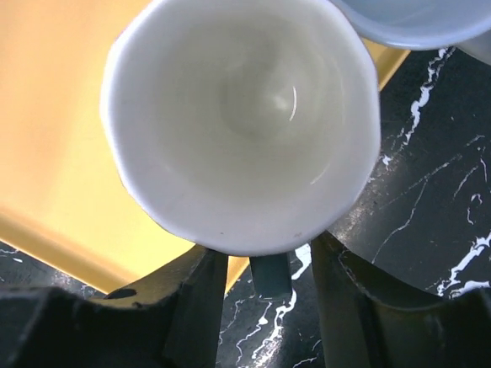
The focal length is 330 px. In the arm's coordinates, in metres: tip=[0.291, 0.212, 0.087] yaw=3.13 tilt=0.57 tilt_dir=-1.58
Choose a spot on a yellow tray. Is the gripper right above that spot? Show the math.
Yellow tray: at (68, 214)
Spot straight below the gripper: (270, 183)
Gap right in the image ≈ -0.141 m
Gap up in the image ≈ -0.021 m
Image right, in the arm's axes = (cos(yaw), sin(yaw)) = (cos(3.13), sin(3.13)) = (-1.000, 0.012)
Image up, in the arm's axes = (-sin(yaw), cos(yaw)) = (-0.012, -1.000)
Move = gap right * image right + gap up * image up = -0.141 * (-1.000, 0.012) + (-0.021) * (-0.012, -1.000) = (0.141, 0.019) m
New position = tip + move = (0.291, 0.212) + (0.141, 0.019) = (0.432, 0.231) m
Distance to move = sqrt(0.141^2 + 0.019^2) = 0.142 m
Lined up (within 0.02 m)? 0.142 >= 0.02, so no
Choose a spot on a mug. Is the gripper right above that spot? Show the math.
Mug: at (487, 18)
Spot straight below the gripper: (270, 183)
Gap right in the image ≈ 0.070 m
Gap up in the image ≈ 0.083 m
Image right, in the arm's axes = (cos(yaw), sin(yaw)) = (cos(3.13), sin(3.13)) = (-1.000, 0.012)
Image up, in the arm's axes = (-sin(yaw), cos(yaw)) = (-0.012, -1.000)
Move = gap right * image right + gap up * image up = 0.070 * (-1.000, 0.012) + 0.083 * (-0.012, -1.000) = (-0.071, -0.082) m
New position = tip + move = (0.291, 0.212) + (-0.071, -0.082) = (0.220, 0.130) m
Distance to move = sqrt((-0.071)^2 + (-0.082)^2) = 0.108 m
Lined up (within 0.02 m)? 0.108 >= 0.02, so no
